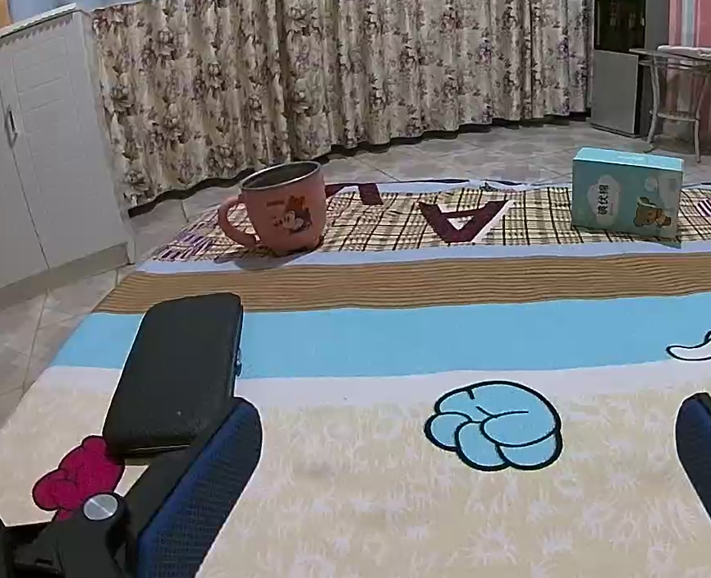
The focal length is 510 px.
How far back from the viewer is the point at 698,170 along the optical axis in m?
1.94

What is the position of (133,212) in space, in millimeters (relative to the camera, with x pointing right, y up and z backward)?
(-1075, 341, -2246)

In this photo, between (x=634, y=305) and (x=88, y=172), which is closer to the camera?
(x=634, y=305)

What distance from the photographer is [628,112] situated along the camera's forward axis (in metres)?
2.52

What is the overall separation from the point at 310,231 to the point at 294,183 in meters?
0.05

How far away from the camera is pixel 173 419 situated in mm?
267

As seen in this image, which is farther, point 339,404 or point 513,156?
point 513,156

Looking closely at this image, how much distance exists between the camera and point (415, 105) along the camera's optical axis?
2.60 metres

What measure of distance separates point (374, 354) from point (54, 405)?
23.4 cm

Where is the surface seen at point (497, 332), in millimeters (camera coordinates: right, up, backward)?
(93, -30, -327)

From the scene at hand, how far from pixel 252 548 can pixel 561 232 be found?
0.38 m

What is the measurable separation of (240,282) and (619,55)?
9.445 feet

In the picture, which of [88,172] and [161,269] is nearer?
[161,269]

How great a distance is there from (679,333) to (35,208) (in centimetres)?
186.1

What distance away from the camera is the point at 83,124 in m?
1.50

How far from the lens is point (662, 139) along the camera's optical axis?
7.801ft

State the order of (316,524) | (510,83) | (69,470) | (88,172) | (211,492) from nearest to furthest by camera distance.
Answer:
(211,492) < (316,524) < (69,470) < (88,172) < (510,83)

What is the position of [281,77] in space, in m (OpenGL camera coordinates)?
(-0.386, 0.984, -2.257)

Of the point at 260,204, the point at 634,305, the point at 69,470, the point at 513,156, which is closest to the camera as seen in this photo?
the point at 69,470

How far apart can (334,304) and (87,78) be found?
154.6 cm

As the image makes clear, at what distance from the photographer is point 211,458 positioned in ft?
0.29

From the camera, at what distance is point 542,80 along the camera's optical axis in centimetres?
272.7

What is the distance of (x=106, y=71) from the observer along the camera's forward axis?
1.89 metres
